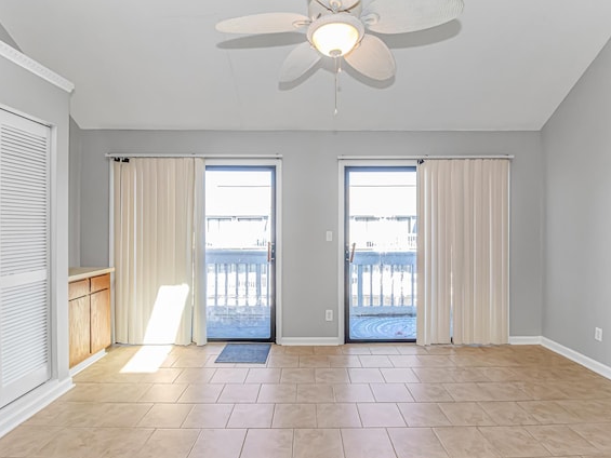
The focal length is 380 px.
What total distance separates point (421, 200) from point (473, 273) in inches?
38.0

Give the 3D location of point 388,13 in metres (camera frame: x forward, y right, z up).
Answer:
(1.77, 0.39, 1.02)

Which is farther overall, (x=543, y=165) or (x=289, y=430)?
(x=543, y=165)

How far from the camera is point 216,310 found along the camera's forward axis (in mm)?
4420

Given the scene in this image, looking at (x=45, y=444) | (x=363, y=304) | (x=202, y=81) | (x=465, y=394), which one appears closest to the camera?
(x=45, y=444)

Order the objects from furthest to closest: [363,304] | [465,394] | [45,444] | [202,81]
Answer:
[363,304]
[202,81]
[465,394]
[45,444]

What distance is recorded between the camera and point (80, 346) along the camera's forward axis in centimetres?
337

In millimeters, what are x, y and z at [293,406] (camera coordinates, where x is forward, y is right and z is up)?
(2689, -84, -1271)

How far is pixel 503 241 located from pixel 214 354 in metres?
3.25

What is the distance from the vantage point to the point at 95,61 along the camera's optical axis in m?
3.36

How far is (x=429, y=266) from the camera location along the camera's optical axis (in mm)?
4001

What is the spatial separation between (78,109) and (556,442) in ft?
15.9

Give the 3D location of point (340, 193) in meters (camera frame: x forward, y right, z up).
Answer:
(4.09, 0.38, 0.38)

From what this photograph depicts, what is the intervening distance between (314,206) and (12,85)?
2674 mm

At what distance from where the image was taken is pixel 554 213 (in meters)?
3.87

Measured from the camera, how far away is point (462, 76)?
346cm

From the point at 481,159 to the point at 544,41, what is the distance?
4.01 ft

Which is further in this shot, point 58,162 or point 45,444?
point 58,162

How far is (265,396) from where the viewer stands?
9.35 feet

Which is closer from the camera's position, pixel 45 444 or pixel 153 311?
pixel 45 444

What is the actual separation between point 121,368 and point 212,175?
7.00 ft

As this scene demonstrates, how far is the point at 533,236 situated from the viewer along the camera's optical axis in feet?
13.4

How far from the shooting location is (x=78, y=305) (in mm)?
3362
